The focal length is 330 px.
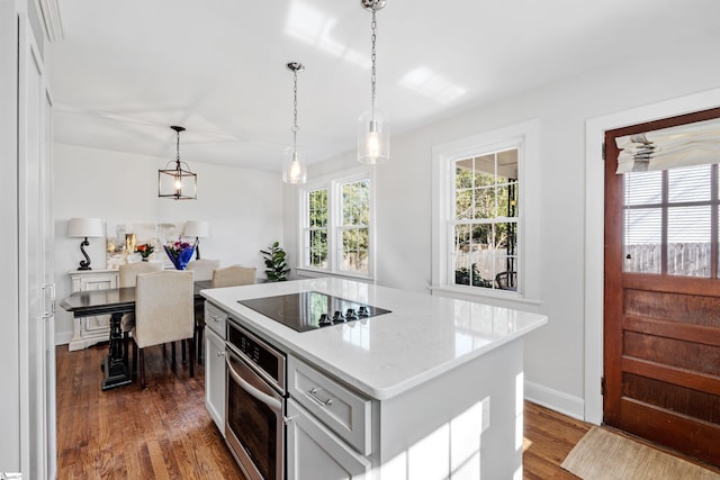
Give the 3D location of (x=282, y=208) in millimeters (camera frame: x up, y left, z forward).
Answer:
(571, 1397, 6000)

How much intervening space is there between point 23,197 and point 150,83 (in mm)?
1944

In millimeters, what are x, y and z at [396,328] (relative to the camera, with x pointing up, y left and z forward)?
(-381, -157, 1420)

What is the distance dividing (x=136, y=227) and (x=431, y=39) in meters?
4.44

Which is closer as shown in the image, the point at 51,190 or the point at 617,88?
the point at 51,190

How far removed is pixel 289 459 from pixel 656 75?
292 centimetres

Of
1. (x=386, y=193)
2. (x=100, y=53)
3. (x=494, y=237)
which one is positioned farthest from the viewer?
(x=386, y=193)

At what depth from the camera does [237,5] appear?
1658mm

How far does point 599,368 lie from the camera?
90.7 inches

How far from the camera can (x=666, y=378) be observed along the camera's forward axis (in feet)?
6.72

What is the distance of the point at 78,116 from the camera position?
10.4ft

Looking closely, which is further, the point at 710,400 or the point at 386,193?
the point at 386,193

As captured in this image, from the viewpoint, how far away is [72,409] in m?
2.49

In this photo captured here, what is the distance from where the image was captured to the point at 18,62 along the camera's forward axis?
0.95 m

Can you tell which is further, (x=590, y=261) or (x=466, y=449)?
(x=590, y=261)

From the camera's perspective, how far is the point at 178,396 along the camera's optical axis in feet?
8.92

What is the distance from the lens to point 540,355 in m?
2.61

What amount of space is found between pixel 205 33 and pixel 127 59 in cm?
68

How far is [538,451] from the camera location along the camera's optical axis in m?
2.03

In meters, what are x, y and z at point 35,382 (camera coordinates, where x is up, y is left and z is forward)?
(-0.52, 1.18, 1.20)

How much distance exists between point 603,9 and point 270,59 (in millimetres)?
1891

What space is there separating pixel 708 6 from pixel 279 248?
5.46 m

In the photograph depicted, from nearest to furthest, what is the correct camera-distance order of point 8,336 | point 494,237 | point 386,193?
point 8,336 → point 494,237 → point 386,193
